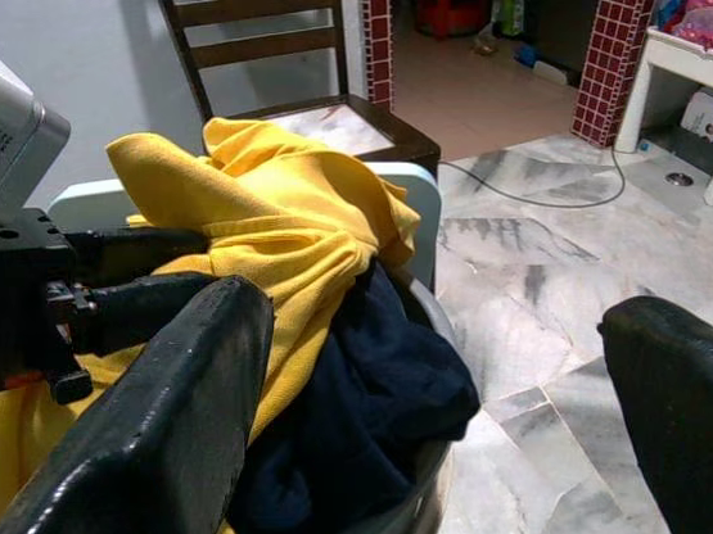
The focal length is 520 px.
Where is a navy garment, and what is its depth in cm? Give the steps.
Location: (389, 388)
Endpoints: (289, 407), (413, 485)
Size in the image = sqrt((413 - 289)^2 + (485 - 407)^2) = 146 px
True size ≈ 7.8 cm
Distance from the camera = focal length * true size / size in the image = 520 * 7.8 / 146 = 27.8 cm
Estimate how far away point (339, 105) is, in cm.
113.3
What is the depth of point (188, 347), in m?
0.071
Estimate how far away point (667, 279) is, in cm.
127.6
